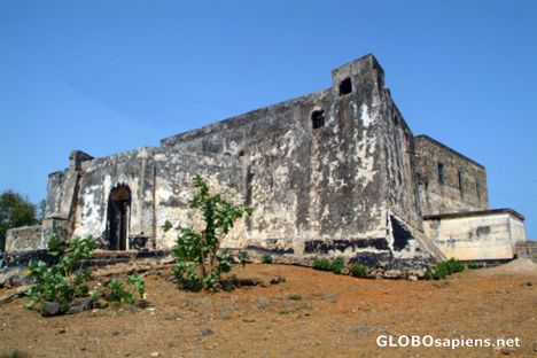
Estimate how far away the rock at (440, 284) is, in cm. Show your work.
Opposite edges: (433, 285), (449, 283)
Real size: about 36.5 cm
Size in pixels = sqrt((449 - 433)^2 + (285 - 283)^2) = 16 px
Focal length: about 460 px
Depth = focal length * real size / size in pixels = 460 * 36.5 / 16 = 1049.4 cm
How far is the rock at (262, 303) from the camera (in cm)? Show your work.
Opposite edges: (253, 302), (270, 302)
Real size: about 30.1 cm
Size in pixels = 270 - 253 = 17 px
Depth = focal length * real size / size in pixels = 460 * 30.1 / 17 = 814.5 cm
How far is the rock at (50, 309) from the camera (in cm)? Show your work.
Opposite edges: (39, 309), (61, 309)
Real size: about 34.8 cm
Size in pixels = 61 - 39 = 22 px
Depth = focal length * real size / size in pixels = 460 * 34.8 / 22 = 727.6 cm
